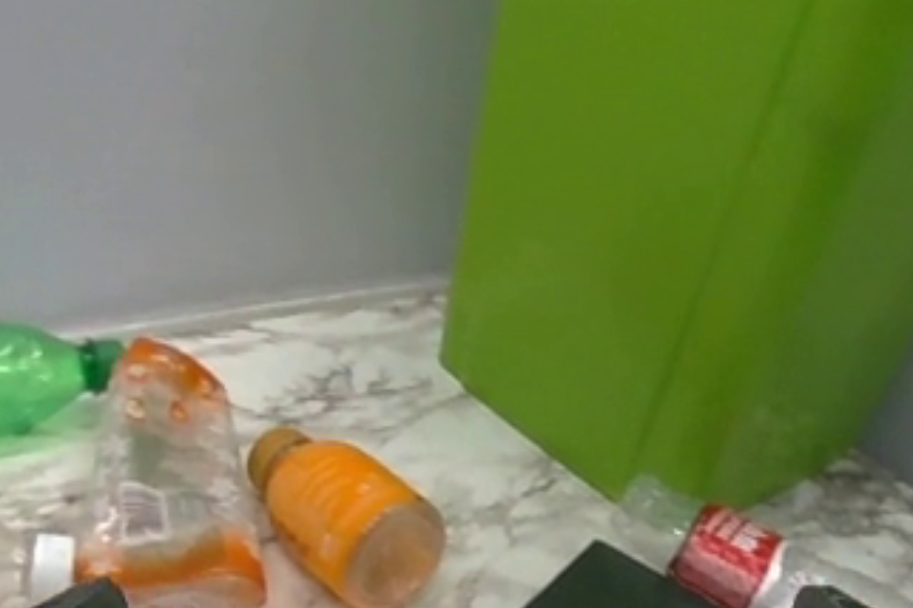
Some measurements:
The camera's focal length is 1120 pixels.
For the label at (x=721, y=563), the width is two inches.
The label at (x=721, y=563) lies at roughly twenty-three inches from the camera.
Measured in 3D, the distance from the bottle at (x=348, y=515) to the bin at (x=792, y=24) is twelve inches.
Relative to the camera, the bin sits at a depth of twenty inches.
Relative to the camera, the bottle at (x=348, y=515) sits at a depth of twenty-one inches.
